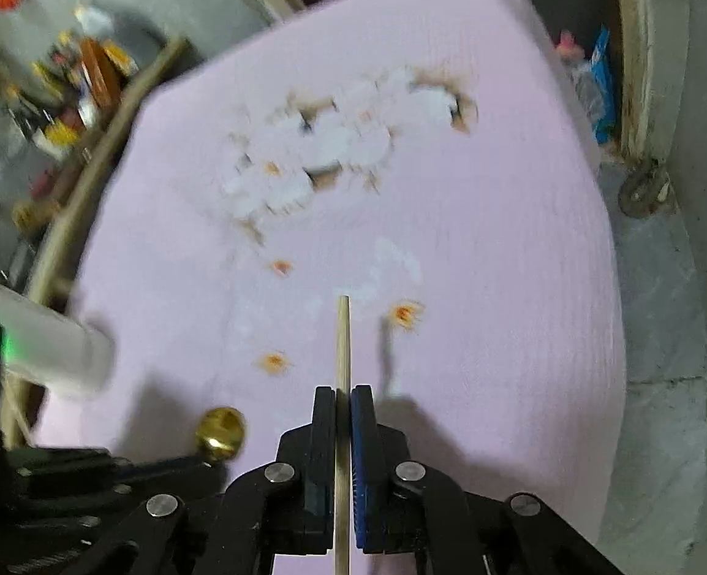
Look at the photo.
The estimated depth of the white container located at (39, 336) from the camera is 20.7 cm.
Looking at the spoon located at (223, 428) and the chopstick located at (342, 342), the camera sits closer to the chopstick.
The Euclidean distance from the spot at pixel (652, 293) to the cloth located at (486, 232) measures 84.6 cm.
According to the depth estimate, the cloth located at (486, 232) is 15.2 cm from the camera.
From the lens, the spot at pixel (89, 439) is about 23.2 cm away.
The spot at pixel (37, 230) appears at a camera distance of 56.8 cm.
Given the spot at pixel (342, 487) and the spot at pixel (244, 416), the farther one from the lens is the spot at pixel (244, 416).
